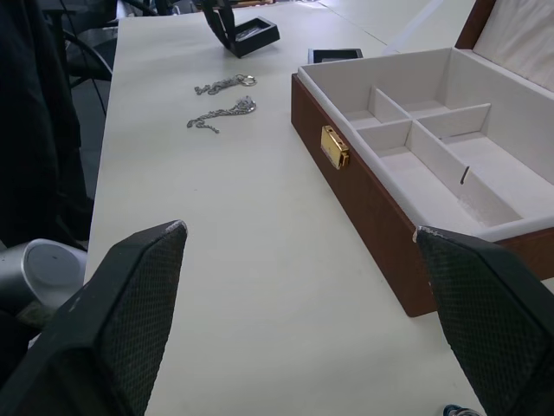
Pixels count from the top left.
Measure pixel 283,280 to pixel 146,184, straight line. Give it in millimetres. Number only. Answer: 144
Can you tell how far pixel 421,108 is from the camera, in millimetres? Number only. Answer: 337
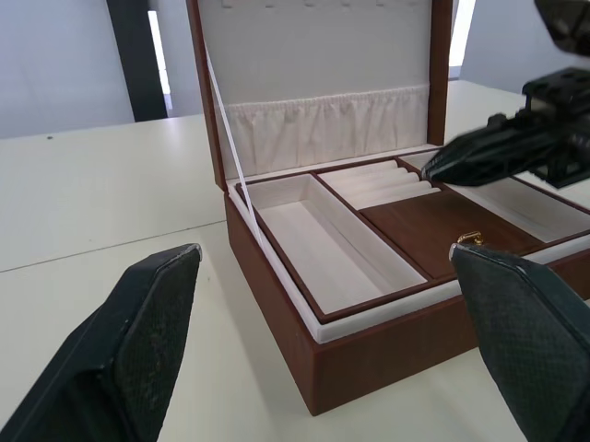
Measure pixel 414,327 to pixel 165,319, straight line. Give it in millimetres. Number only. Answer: 140
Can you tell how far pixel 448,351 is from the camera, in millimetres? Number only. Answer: 205
